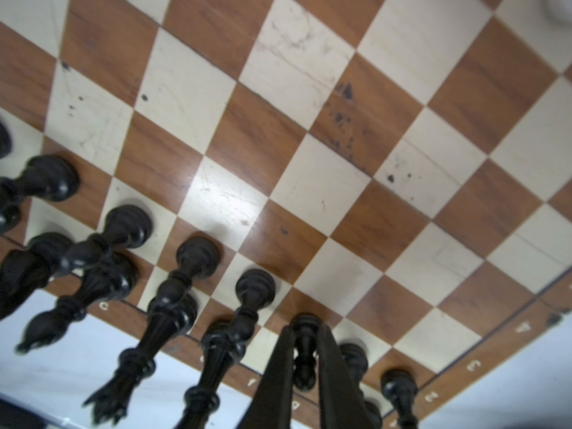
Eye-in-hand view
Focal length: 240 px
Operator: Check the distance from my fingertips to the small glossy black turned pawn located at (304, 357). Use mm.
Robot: 7
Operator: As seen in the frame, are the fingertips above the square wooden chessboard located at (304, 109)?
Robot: no
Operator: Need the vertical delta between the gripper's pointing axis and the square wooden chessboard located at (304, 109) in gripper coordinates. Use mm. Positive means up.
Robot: 78
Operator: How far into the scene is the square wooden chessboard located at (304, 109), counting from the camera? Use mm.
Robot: 75
